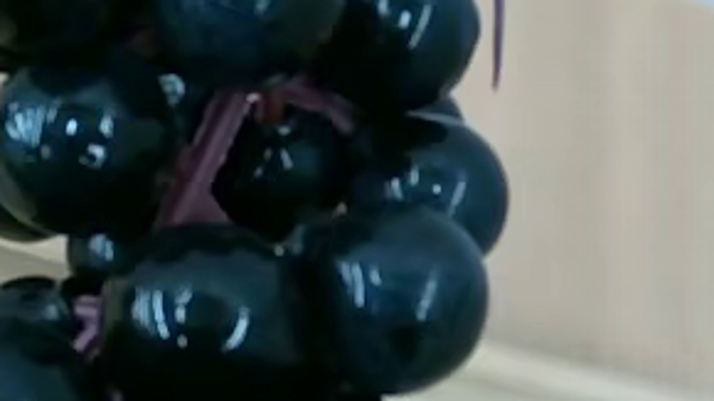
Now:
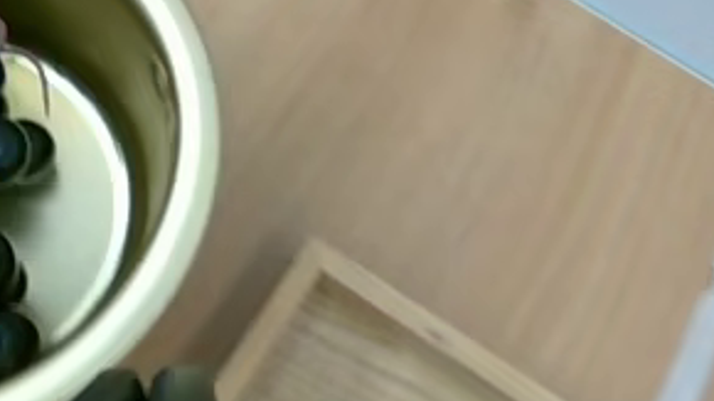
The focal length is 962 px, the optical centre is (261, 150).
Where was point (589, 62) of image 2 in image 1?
out of view
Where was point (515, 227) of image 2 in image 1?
hidden
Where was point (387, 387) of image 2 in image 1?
hidden
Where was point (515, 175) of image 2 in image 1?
hidden
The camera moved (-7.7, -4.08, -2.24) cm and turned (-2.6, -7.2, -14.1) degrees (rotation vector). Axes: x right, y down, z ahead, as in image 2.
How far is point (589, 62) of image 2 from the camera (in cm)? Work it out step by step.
In image 1: out of view, so can't triangulate
Depth ≈ 35.9 cm
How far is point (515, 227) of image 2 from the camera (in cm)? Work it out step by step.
In image 1: hidden, so can't triangulate
Depth ≈ 32.9 cm
